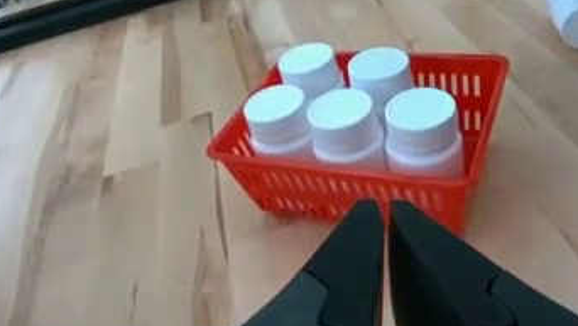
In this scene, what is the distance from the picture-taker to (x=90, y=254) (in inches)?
14.27

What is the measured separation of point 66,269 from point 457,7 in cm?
38.3

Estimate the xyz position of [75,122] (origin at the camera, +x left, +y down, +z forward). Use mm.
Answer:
(190, -37, 503)

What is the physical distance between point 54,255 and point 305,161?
184 mm

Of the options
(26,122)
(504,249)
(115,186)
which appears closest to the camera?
(504,249)

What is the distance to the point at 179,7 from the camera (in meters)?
0.652

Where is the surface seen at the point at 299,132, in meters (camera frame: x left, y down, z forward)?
(-0.006, -0.017, 0.298)

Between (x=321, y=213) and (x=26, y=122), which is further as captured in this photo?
(x=26, y=122)

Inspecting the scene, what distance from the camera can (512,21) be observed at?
0.444 meters

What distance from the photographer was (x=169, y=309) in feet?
1.020

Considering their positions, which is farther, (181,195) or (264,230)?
(181,195)

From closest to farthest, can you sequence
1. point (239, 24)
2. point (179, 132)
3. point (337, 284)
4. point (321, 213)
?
point (337, 284), point (321, 213), point (179, 132), point (239, 24)

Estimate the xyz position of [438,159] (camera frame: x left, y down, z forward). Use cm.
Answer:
(-7.4, -0.2, 26.7)

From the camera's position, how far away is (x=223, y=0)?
25.12 inches

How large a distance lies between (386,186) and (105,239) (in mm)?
198

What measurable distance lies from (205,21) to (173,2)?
94mm

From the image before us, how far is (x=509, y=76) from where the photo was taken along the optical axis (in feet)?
1.277

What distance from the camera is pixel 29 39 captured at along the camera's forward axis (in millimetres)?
681

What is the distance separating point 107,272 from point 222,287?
80 mm

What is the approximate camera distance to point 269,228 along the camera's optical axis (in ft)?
1.108

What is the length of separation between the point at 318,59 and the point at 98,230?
0.187 metres

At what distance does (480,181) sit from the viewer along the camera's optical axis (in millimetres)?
321

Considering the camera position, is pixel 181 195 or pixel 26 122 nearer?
pixel 181 195
